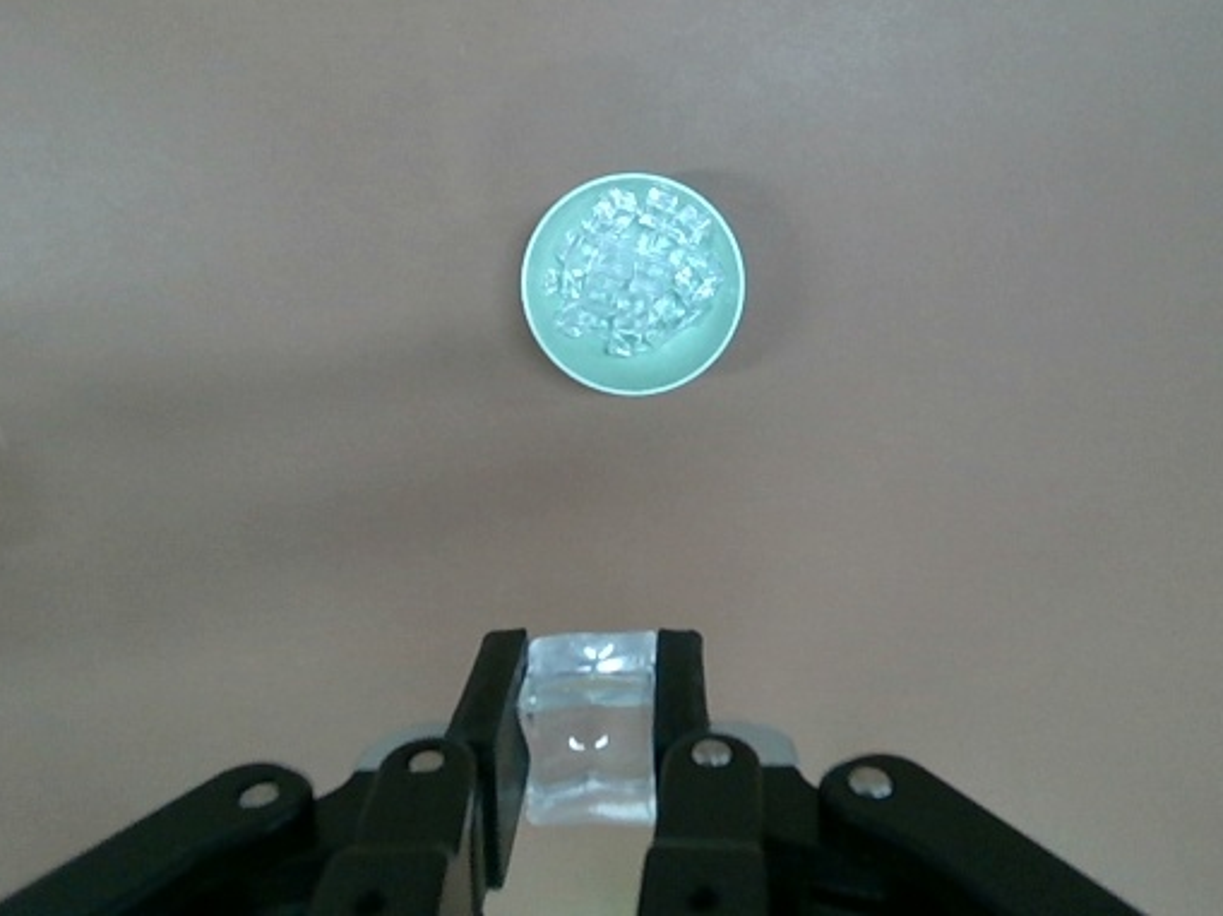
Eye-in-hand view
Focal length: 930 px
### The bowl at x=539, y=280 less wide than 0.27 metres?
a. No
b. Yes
b

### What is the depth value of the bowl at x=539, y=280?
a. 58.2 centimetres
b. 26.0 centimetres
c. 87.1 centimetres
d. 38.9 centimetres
a

